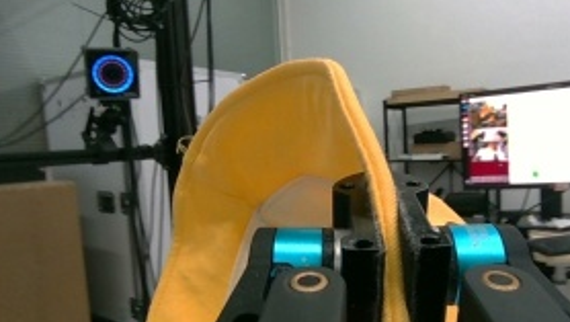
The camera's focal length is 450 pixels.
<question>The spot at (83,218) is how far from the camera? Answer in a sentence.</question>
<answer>Measured from the camera, the spot at (83,218) is 2.35 meters away.</answer>
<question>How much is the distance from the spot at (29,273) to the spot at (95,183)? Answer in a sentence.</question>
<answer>The spot at (29,273) and the spot at (95,183) are 0.61 meters apart.</answer>
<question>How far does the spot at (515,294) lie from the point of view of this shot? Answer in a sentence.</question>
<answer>Looking through the camera, the spot at (515,294) is about 0.06 meters away.</answer>
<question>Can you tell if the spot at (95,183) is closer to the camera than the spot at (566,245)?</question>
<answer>no</answer>
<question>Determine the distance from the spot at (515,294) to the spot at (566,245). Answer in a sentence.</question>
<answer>Measured in 3D, the distance from the spot at (515,294) to the spot at (566,245) is 1.42 meters.</answer>
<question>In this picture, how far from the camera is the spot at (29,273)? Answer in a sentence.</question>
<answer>The camera is separated from the spot at (29,273) by 1.76 meters.</answer>
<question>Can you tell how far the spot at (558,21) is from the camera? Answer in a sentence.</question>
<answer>The range from the camera to the spot at (558,21) is 2.65 meters.</answer>
